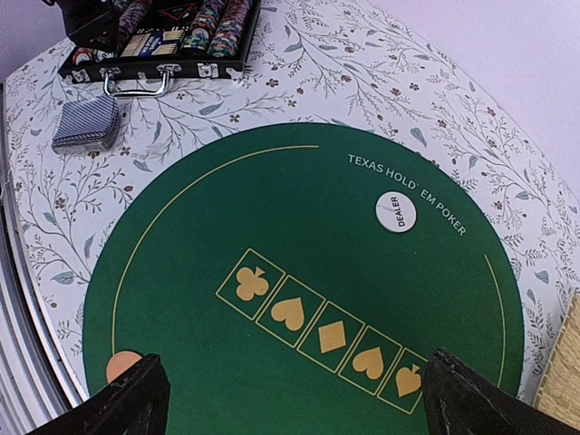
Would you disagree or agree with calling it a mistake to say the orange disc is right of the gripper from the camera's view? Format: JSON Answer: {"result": "agree"}
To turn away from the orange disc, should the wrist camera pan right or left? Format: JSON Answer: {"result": "right"}
